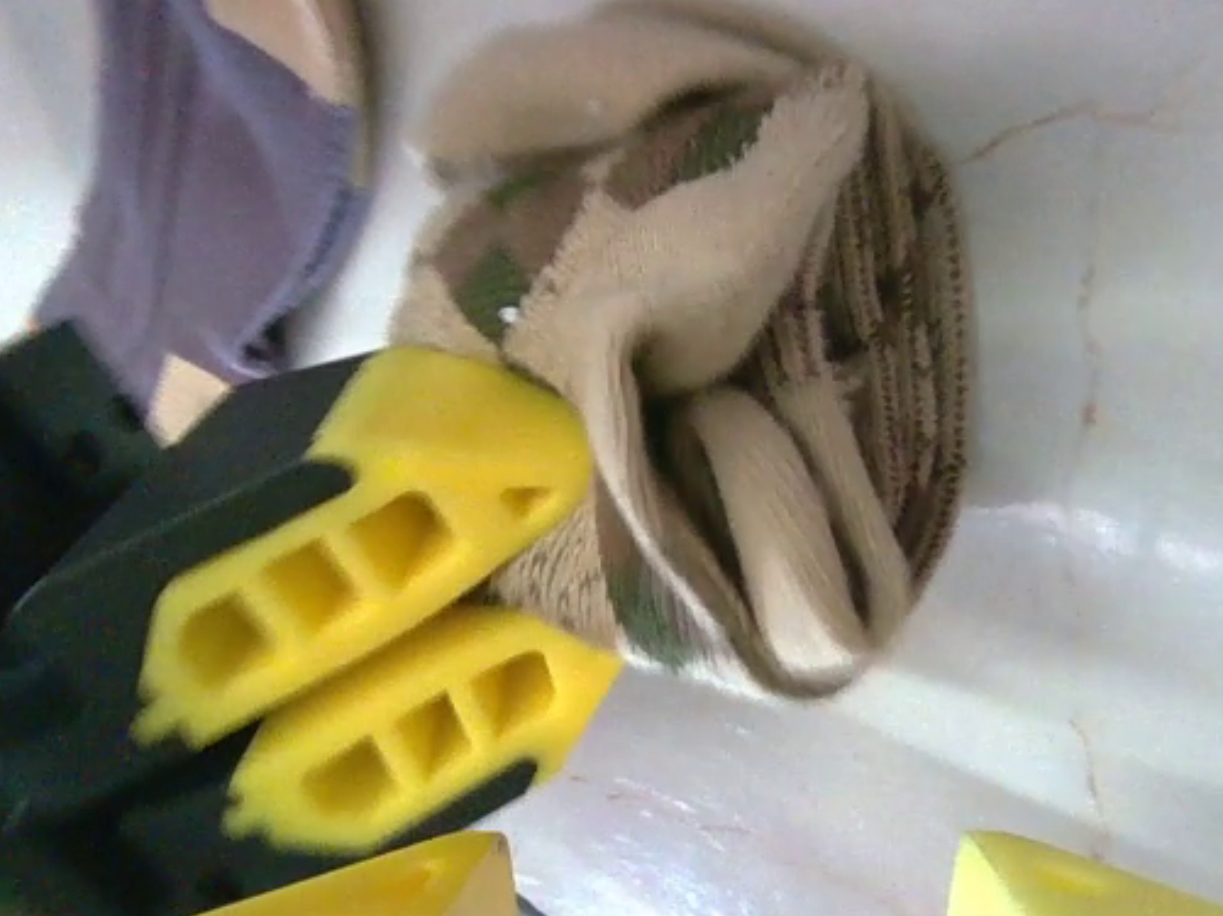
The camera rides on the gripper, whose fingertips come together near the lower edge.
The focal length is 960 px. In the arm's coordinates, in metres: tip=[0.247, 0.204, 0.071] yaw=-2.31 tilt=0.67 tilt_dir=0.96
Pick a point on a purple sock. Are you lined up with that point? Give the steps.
Purple sock: at (201, 184)
Where the gripper would land if it went straight down: (1008, 593)
Error right in the image ≈ -0.196 m
Error up in the image ≈ 0.034 m
Image right, in the arm's axes = (cos(yaw), sin(yaw)) = (cos(-2.31), sin(-2.31)) = (-0.674, -0.739)
Image up, in the arm's axes = (-sin(yaw), cos(yaw)) = (0.739, -0.674)
Move = error right × image right + error up × image up = -0.196 × (-0.674, -0.739) + 0.034 × (0.739, -0.674) = (0.157, 0.122) m
Goal = tip + move = (0.247, 0.204) + (0.157, 0.122) = (0.404, 0.326) m
Distance to move = √(0.157² + 0.122²) = 0.199 m
Lined up (within 0.02 m)? 0.199 ≥ 0.02, so no
